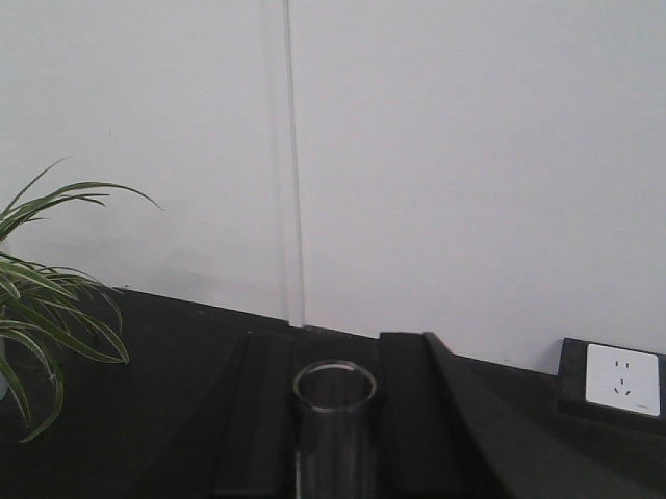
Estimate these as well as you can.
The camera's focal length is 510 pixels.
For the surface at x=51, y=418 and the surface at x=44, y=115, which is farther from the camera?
The surface at x=44, y=115
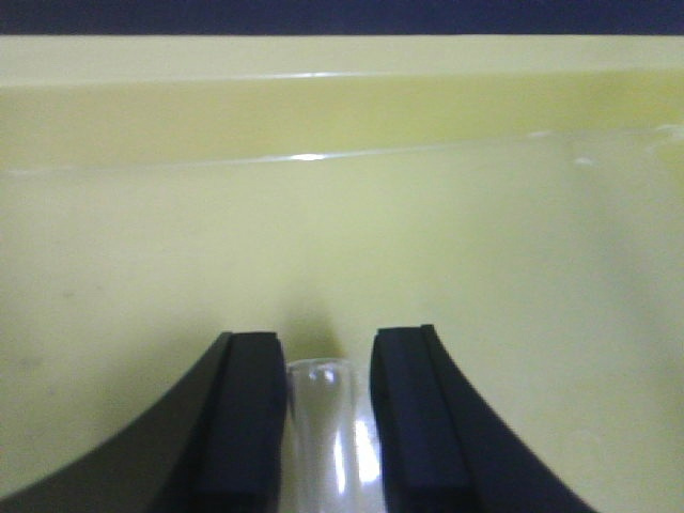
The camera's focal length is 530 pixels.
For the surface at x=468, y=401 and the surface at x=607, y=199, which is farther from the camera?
The surface at x=607, y=199
